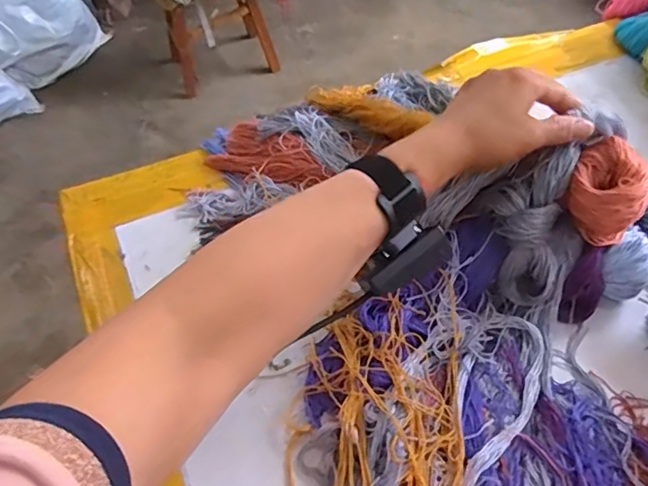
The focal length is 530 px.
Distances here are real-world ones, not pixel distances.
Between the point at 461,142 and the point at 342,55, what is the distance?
1728 millimetres

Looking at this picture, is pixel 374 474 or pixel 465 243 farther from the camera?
pixel 465 243

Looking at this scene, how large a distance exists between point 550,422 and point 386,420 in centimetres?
13.2

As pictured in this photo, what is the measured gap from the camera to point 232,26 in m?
1.858

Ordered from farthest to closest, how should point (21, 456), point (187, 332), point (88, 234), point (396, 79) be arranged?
point (396, 79), point (88, 234), point (187, 332), point (21, 456)

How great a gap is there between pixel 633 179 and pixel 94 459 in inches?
15.82

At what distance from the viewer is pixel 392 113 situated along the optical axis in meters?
0.520

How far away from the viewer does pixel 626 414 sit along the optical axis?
43.0 centimetres

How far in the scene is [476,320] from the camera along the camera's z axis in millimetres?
453

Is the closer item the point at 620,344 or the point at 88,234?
the point at 620,344

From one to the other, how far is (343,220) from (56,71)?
1866 mm

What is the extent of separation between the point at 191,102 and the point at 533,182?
61.90 inches

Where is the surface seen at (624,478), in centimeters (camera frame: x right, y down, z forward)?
(22.8, 17.8, 38.9)

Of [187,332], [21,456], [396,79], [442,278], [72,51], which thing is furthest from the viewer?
[72,51]

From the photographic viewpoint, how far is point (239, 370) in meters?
0.299

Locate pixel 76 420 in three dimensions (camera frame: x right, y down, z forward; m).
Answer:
(-0.097, 0.070, 0.218)

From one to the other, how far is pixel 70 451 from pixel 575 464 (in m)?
0.352

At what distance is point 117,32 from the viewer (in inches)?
77.57

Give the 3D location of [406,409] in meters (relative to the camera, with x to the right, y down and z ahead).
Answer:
(0.065, 0.129, 0.413)

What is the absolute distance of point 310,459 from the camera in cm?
42.5

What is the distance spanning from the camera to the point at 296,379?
467mm

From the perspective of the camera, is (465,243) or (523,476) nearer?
(523,476)

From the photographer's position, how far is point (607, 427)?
1.370ft
